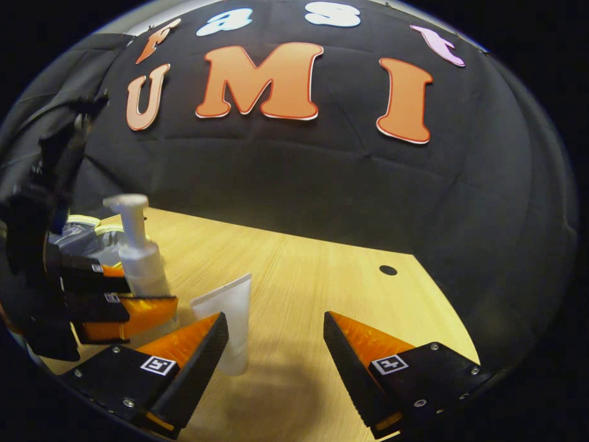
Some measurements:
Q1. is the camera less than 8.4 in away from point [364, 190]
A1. Nope.

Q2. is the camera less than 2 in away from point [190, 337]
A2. Nope.

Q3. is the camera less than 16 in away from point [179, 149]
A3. Nope.

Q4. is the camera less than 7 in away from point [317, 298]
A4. Nope.

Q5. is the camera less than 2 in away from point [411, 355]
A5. Nope.

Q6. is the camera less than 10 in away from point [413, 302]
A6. Nope.

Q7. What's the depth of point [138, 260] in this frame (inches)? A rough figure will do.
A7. Close to 5 in.

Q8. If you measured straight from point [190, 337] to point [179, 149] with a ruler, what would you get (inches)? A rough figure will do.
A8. About 25 in.

